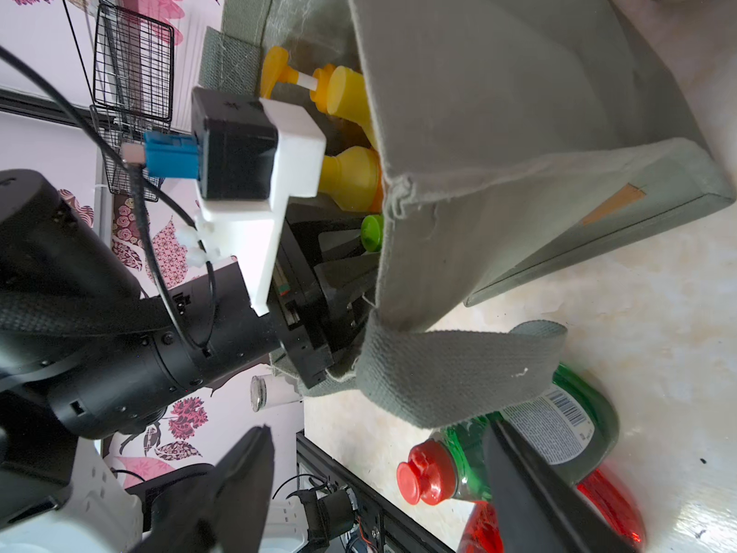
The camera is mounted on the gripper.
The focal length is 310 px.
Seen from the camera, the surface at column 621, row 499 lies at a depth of 0.261 meters.
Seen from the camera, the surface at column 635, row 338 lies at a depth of 0.255 meters.
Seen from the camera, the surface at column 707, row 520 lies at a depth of 0.221 meters.
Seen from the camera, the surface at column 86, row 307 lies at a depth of 0.147 meters.
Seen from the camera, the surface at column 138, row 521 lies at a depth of 0.299 meters.
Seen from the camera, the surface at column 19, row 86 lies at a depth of 0.626 meters.
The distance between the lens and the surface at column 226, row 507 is 0.070 meters.
